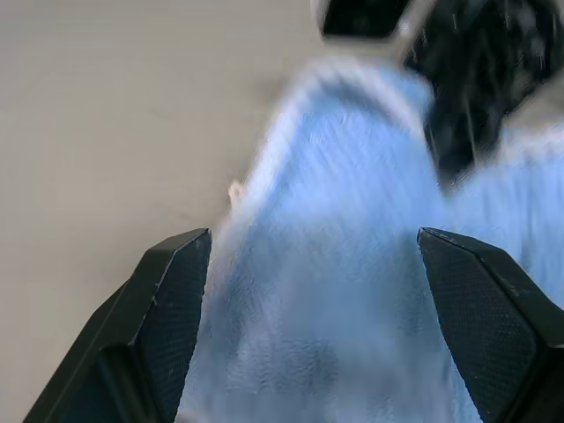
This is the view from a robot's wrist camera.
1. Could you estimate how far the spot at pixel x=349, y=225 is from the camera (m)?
0.109m
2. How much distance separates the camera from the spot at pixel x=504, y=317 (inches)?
2.6in
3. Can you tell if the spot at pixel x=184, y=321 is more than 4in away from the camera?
No
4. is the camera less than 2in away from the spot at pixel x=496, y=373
No
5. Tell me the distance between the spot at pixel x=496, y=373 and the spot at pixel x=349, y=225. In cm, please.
5.4cm
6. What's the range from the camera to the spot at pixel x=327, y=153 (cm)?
11.8cm
